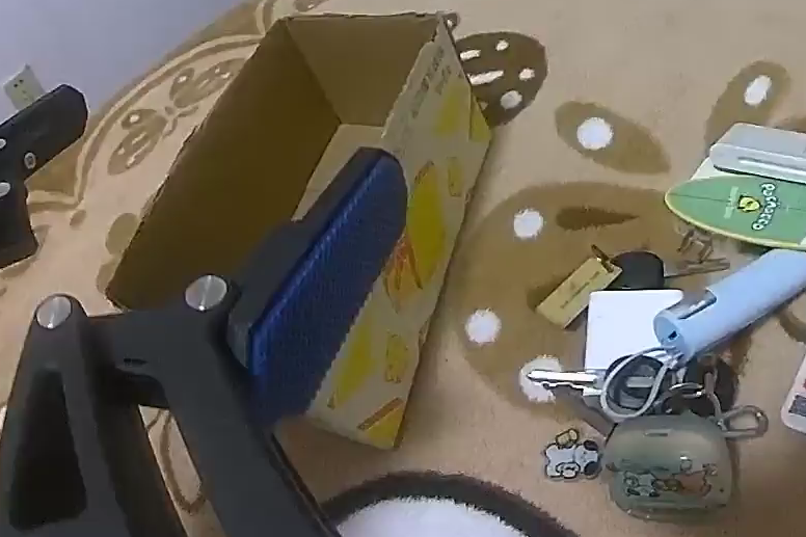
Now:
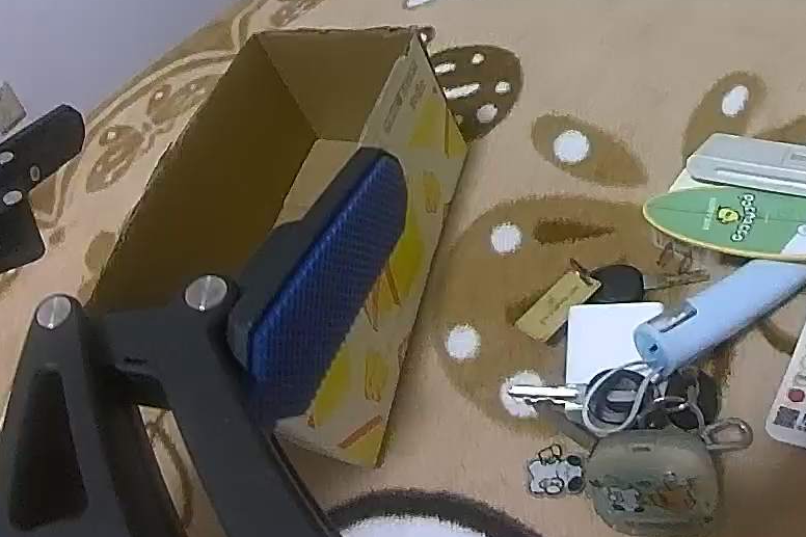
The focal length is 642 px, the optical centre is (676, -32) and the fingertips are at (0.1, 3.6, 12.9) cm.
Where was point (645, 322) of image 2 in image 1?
[665, 309]
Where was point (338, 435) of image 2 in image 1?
[357, 417]
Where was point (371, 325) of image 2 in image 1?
[393, 308]
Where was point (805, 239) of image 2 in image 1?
out of view
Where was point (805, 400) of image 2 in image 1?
out of view
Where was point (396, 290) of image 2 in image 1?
[418, 274]
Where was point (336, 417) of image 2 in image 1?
[355, 399]
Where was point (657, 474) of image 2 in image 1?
[673, 460]
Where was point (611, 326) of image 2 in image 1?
[631, 312]
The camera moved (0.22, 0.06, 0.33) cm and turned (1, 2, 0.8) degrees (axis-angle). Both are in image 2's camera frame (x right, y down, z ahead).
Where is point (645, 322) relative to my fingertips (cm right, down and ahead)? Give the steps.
Match in image 1: (665, 309)
Lens distortion: too large to triangulate
Estimated depth ≈ 26.5 cm
Right of the camera ≈ -1.4 cm
Down from the camera ≈ 16.4 cm
From the fingertips = (right, down, depth) - fingertips = (-1.4, 16.4, 26.5) - (0.1, 3.6, 12.9) = (-1.5, 12.8, 13.6) cm
Between the fingers? no
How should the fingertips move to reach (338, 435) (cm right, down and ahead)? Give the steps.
Match in image 1: (357, 417)
Lens distortion: too large to triangulate
Estimated depth ≈ 21.0 cm
Right of the camera ≈ -16.0 cm
Down from the camera ≈ 22.0 cm
From the fingertips = (right, down, depth) - fingertips = (-16.0, 22.0, 21.0) - (0.1, 3.6, 12.9) = (-16.1, 18.4, 8.1) cm
Between the fingers? no
